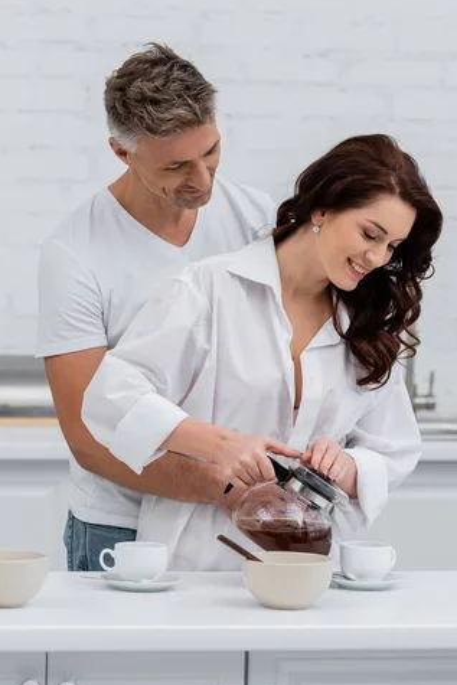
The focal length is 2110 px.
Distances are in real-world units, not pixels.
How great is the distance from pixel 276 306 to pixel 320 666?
908 mm

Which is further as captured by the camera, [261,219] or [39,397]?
[39,397]

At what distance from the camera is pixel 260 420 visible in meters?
3.80

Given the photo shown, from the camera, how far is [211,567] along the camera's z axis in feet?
12.6

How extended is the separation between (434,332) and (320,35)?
105cm

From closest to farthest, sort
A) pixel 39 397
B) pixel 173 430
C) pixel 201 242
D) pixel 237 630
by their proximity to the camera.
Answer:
pixel 237 630 → pixel 173 430 → pixel 201 242 → pixel 39 397

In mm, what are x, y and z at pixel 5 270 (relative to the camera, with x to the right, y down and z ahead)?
(-708, -228, 6688)

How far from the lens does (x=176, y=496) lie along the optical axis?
3.81m

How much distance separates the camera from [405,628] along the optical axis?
3043 millimetres

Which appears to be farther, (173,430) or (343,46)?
(343,46)

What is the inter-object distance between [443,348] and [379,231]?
3.37 metres

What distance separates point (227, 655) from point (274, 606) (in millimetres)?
169

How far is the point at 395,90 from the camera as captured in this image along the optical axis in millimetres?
6969

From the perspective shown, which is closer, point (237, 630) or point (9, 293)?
point (237, 630)

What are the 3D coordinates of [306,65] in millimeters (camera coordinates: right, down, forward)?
(254, -904, 6894)

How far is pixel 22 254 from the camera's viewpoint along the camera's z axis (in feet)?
22.0

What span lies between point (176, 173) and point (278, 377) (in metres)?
0.50

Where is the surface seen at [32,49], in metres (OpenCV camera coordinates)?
(-0.62, -0.93, 6.68)

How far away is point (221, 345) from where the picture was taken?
3.77 metres

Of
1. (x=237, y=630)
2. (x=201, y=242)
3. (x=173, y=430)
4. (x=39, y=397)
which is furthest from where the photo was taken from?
(x=39, y=397)

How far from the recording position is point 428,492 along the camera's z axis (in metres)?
5.86

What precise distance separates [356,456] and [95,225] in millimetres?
819

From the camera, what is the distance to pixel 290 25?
688cm
